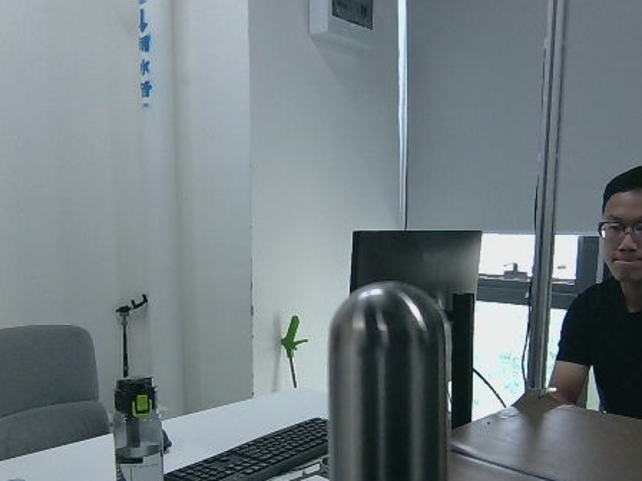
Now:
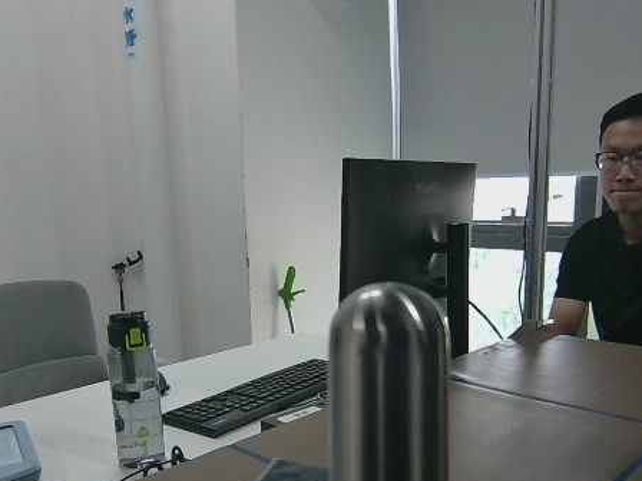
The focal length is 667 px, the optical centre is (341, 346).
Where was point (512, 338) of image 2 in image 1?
[515, 407]
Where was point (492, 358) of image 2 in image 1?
[495, 429]
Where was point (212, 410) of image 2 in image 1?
[214, 472]
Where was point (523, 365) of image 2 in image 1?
[526, 438]
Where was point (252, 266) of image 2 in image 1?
[257, 315]
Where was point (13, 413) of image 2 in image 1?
[14, 468]
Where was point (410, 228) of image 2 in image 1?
hidden
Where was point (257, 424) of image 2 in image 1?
out of view
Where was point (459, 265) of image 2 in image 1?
[464, 334]
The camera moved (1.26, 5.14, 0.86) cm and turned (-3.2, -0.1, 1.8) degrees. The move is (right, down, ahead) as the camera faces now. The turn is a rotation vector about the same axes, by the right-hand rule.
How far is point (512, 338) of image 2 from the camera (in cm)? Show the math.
Same point in image 1: (515, 407)
Lens distortion: small
Corrected for the turn = (515, 407) rotated by (3.2, 0.1, -1.8) degrees = (517, 364)
Parallax in y = 364 - 338 = 26 px
Pixels from centre = 364 - 346 = 18 px
Depth = (focal length × move down - pixels from centre × move ahead) / parallax = (667 × 5.14 - 18 × 0.86) / 26 = (3428.38 - 15.48) / 26 = 3412.9 / 26 = 131.3 cm
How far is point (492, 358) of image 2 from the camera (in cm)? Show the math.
Same point in image 1: (495, 429)
Lens distortion: small
Corrected for the turn = (495, 429) rotated by (3.2, 0.1, -1.8) degrees = (497, 387)
Parallax in y = 387 - 358 = 29 px
Pixels from centre = 387 - 346 = 41 px
Depth = (focal length × move down - pixels from centre × move ahead) / parallax = (667 × 5.14 - 41 × 0.86) / 29 = (3428.38 - 35.26) / 29 = 3393.12 / 29 = 117.0 cm
